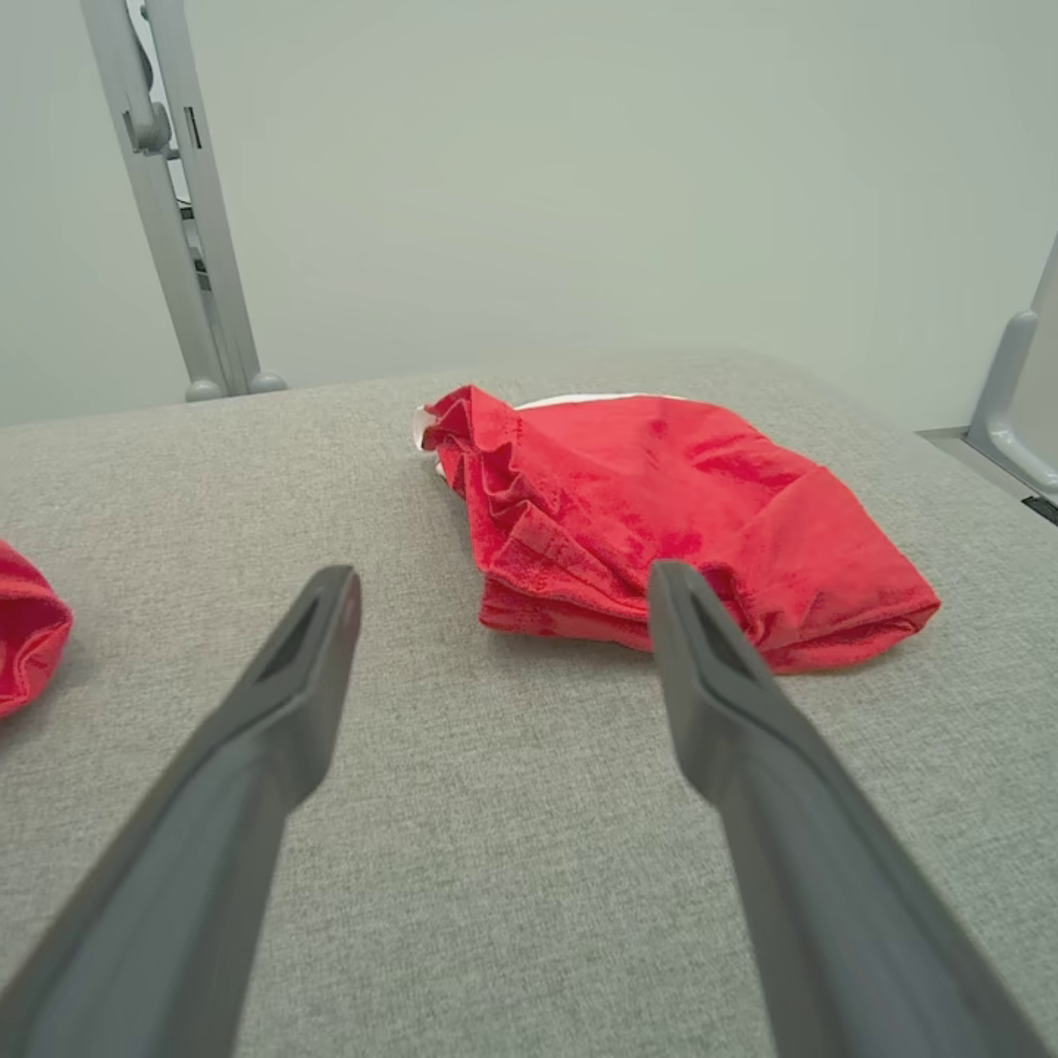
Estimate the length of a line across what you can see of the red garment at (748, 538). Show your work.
Physical span ~ 15.5 cm
Endpoints: (461, 495), (909, 562)
Apparent span = sqrt((909 - 461)**2 + (562 - 495)**2) = 453 px
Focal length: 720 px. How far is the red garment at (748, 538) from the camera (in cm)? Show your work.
Depth = focal length * physical span / apparent span = 720 * 15.5 / 453 = 24.6 cm
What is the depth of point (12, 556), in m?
0.225
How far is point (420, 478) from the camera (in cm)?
34.7
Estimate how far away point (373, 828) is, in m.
0.201
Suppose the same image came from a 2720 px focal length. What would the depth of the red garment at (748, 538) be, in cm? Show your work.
Depth = focal length * physical span / apparent span = 2720 * 15.5 / 453 = 93.1 cm
